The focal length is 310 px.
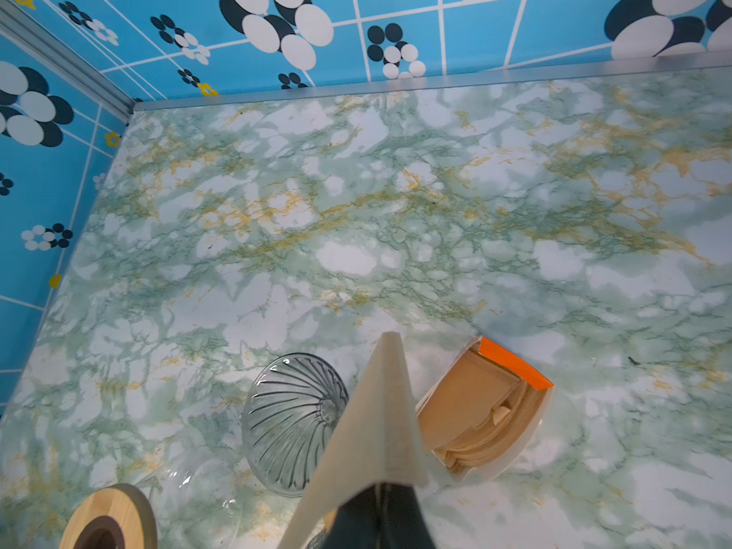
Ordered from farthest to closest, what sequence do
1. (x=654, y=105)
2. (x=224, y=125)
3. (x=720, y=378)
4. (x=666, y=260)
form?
1. (x=224, y=125)
2. (x=654, y=105)
3. (x=666, y=260)
4. (x=720, y=378)

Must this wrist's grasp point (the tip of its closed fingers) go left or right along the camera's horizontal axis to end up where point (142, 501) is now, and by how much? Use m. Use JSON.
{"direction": "left", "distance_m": 0.192}

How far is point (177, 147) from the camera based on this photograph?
0.571m

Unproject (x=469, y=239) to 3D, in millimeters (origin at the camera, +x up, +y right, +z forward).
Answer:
(38, 121, 351)

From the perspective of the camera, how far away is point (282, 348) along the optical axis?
0.395 meters

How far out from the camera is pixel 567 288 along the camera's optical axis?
30.6cm

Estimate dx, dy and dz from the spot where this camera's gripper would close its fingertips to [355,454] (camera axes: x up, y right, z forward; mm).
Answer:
(5, -5, -16)

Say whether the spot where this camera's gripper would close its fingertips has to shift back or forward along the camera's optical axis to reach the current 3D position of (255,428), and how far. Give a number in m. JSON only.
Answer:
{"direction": "forward", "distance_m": 0.202}

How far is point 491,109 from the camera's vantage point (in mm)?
383

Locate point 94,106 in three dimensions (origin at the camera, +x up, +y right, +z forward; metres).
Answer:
(0.333, -0.572, 0.658)

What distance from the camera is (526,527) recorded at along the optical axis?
0.889 ft

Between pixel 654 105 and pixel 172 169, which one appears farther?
pixel 172 169

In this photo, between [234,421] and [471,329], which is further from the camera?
[234,421]

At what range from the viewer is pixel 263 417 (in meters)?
0.304

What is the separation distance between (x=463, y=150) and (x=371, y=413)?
0.365 meters

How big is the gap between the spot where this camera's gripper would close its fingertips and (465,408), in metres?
0.155

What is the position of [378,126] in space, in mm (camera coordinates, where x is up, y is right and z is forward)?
(200, 19, 435)

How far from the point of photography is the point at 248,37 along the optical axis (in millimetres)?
474

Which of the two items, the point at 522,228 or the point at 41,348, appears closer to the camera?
the point at 522,228

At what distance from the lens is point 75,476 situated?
1.484ft

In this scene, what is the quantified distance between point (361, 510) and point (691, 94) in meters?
0.485

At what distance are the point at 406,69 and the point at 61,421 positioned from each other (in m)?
0.728

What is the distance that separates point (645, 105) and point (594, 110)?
4.8cm

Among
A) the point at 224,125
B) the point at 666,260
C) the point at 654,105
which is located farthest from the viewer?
the point at 224,125

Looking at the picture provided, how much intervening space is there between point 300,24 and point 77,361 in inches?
23.69

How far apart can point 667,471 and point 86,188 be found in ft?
3.253

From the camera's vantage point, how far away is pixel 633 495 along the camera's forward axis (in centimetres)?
25.2
